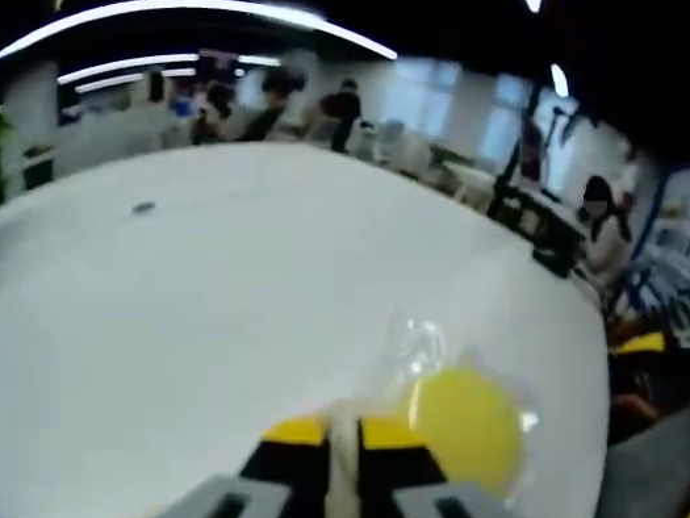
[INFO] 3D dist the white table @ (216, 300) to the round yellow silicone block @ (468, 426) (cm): 19
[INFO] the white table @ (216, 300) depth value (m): 0.20
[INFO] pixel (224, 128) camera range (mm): 2165
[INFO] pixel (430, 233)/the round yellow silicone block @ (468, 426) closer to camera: round yellow silicone block @ (468, 426)
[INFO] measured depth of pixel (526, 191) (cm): 62
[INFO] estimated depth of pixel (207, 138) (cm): 228
